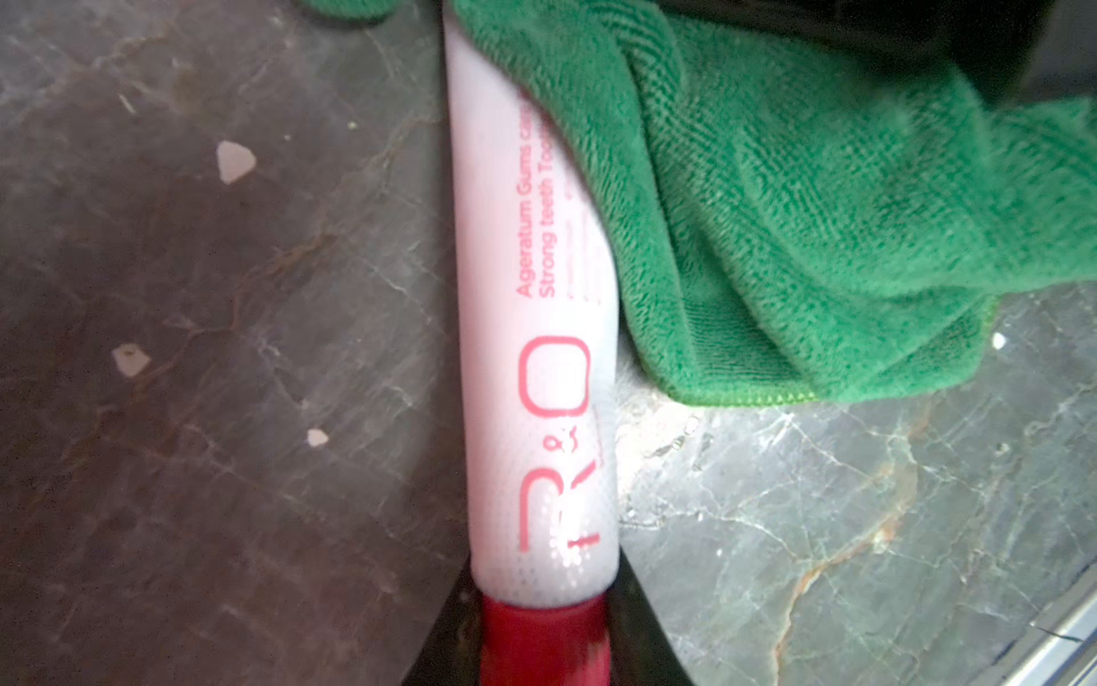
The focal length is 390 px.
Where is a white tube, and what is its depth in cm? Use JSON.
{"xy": [535, 263], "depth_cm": 7.5}
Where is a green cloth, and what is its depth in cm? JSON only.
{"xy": [828, 210], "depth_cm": 8.0}
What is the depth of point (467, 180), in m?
0.08
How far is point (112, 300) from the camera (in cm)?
8.7
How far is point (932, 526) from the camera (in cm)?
11.5
